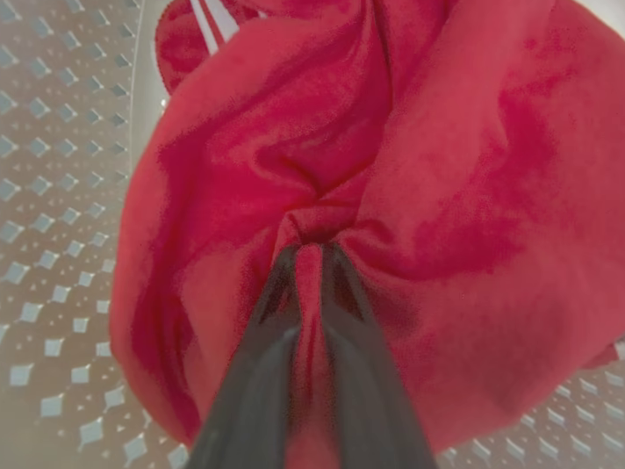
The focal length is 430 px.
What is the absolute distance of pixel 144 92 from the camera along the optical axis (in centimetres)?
19.1

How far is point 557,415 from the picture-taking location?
18.0 centimetres

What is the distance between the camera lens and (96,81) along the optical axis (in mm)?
160

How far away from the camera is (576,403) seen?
18.5 centimetres

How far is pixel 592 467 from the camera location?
15.6cm

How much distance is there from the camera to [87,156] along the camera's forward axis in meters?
0.16

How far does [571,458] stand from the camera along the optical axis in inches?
6.32

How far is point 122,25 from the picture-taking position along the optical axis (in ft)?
0.55

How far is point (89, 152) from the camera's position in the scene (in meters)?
0.16
